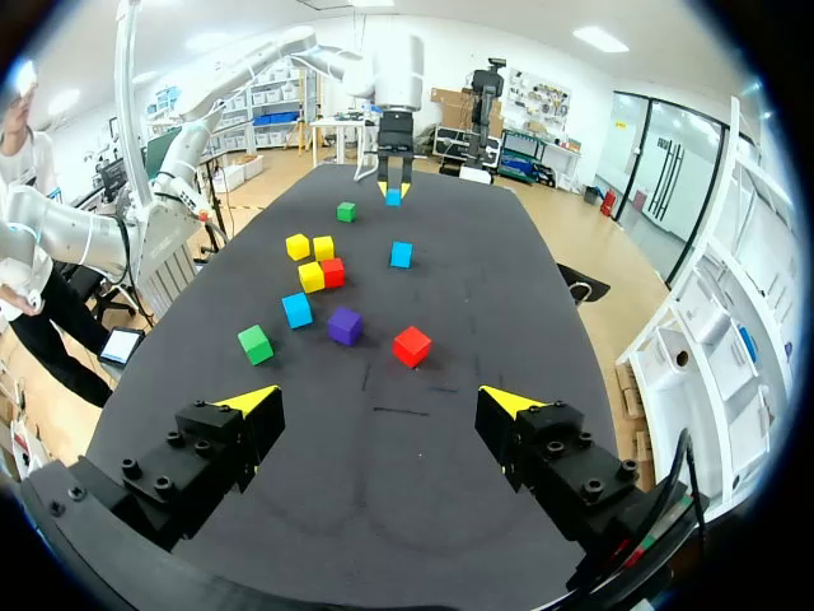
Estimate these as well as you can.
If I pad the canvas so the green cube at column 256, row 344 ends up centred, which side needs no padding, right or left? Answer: right
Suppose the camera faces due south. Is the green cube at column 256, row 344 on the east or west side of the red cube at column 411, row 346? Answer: east
